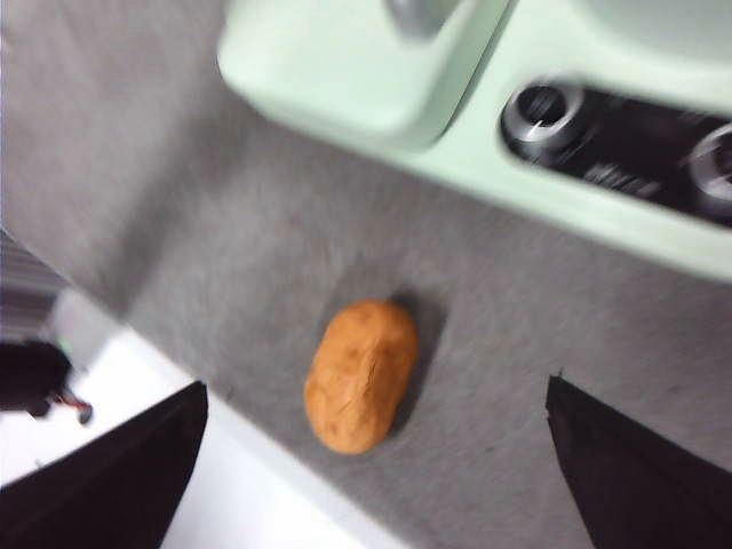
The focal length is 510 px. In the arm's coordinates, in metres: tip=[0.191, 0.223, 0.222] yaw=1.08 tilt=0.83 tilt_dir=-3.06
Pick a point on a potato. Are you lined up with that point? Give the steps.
Potato: pixel (360, 373)
Going straight down, the gripper lands at: (553, 418)
Offset right in the picture ~ -0.091 m
Offset up in the picture ~ 0.023 m
Picture right, in the arm's axes = (cos(yaw), sin(yaw)) = (cos(1.08), sin(1.08)) = (0.471, 0.882)
Picture up, in the arm's axes = (-sin(yaw), cos(yaw)) = (-0.882, 0.471)
Move = offset right * picture right + offset up * picture up = -0.091 * (0.471, 0.882) + 0.023 * (-0.882, 0.471) = (-0.063, -0.069) m
Goal = tip + move = (0.191, 0.223) + (-0.063, -0.069) = (0.128, 0.154) m
Distance to move = sqrt((-0.063)**2 + (-0.069)**2) = 0.093 m
Lined up (within 0.02 m)? 0.093 >= 0.02, so no
